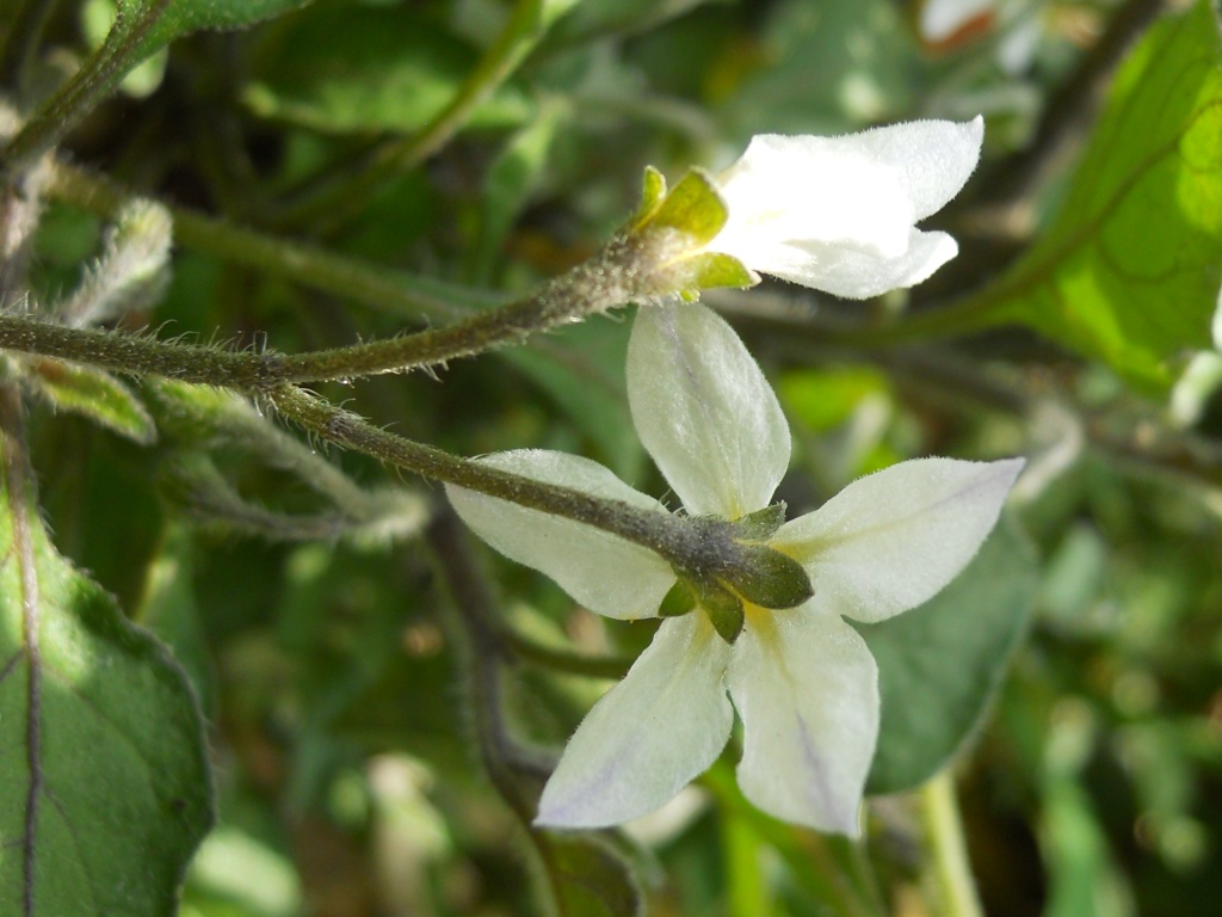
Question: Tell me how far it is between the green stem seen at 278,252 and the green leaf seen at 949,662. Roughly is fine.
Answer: ~2 cm

